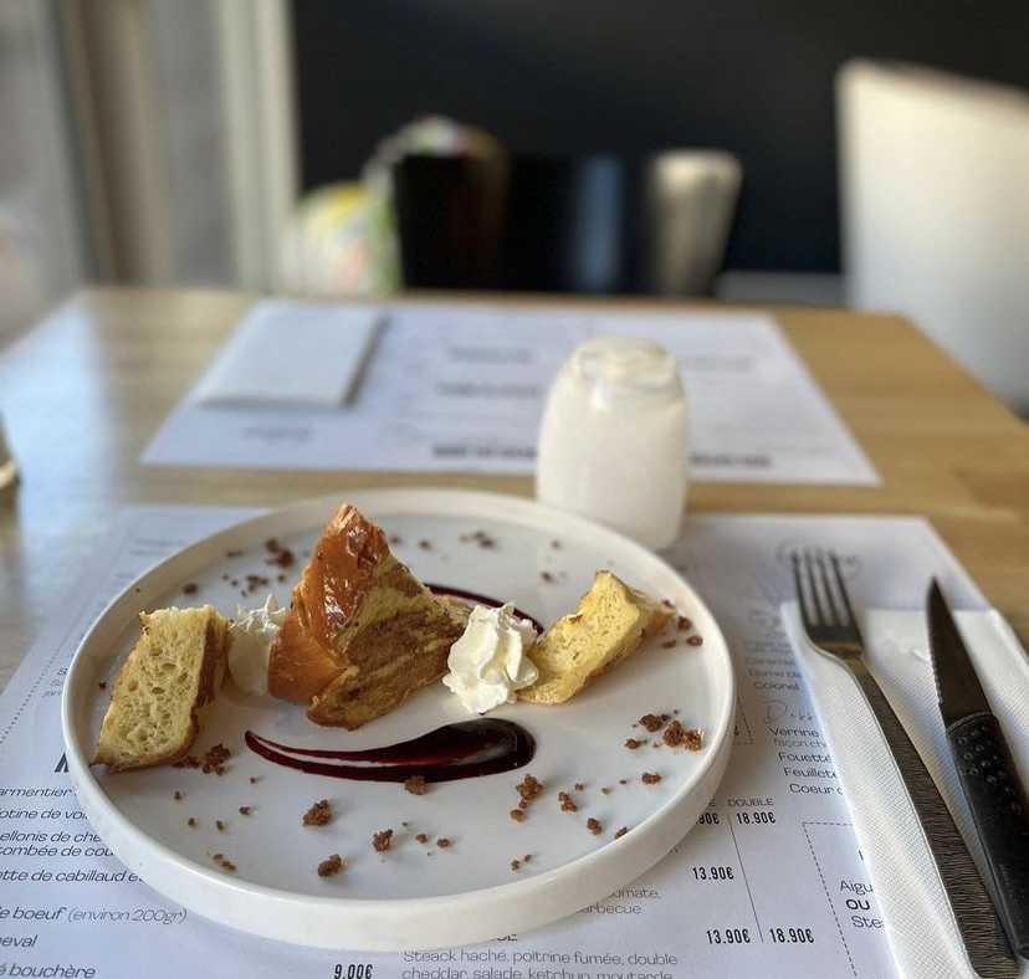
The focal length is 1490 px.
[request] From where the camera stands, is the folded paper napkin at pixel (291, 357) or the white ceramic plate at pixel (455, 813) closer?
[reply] Looks like the white ceramic plate.
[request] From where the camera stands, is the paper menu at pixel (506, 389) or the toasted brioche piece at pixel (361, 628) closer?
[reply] Looks like the toasted brioche piece.
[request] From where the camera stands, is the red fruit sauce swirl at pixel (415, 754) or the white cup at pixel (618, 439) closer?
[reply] Looks like the red fruit sauce swirl.
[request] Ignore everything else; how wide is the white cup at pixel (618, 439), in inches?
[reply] 2.9 inches wide.
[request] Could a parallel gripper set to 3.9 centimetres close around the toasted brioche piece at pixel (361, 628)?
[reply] No
